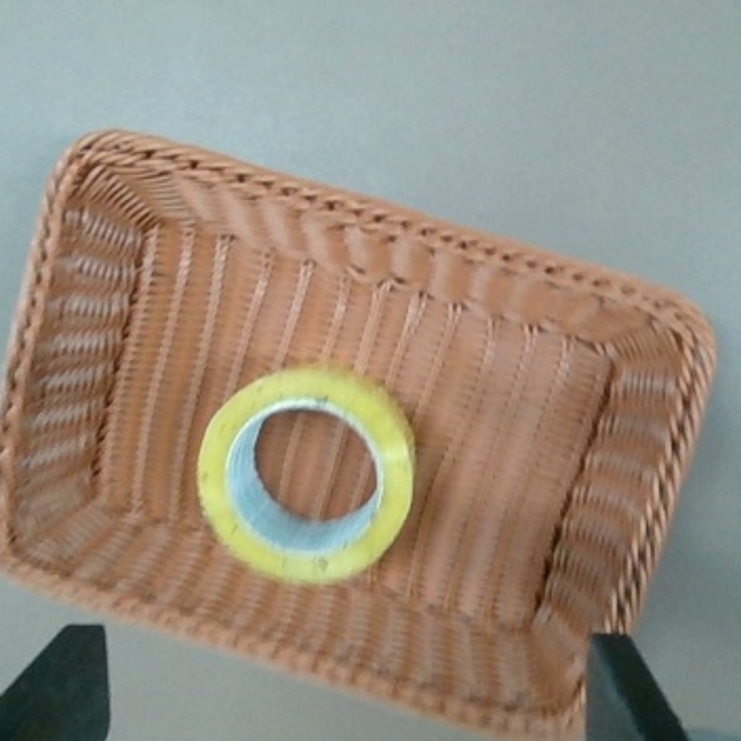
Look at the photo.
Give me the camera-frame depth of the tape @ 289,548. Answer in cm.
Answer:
43.0 cm
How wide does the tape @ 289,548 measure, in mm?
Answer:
111 mm
